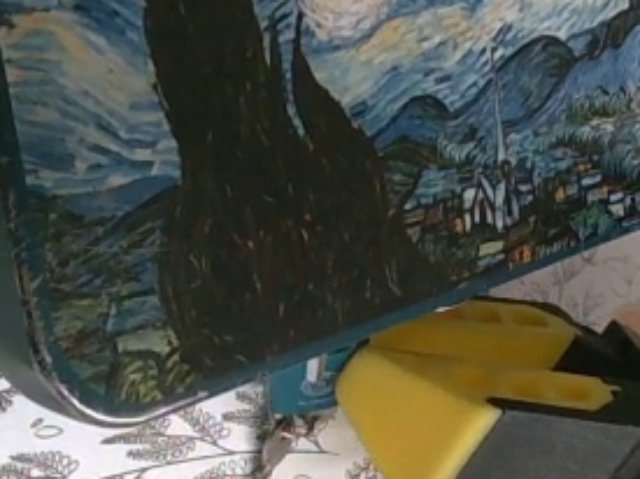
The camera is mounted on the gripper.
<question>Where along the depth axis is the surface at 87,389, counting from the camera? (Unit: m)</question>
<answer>About 0.119 m.</answer>
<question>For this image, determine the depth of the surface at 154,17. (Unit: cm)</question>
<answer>About 12.4 cm.</answer>
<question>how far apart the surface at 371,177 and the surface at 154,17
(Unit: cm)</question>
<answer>About 4.7 cm.</answer>
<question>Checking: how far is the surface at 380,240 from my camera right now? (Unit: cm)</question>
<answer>About 15.5 cm.</answer>
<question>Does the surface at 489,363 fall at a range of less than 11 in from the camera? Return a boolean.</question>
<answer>True</answer>
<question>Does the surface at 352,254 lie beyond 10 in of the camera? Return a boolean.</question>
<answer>False</answer>
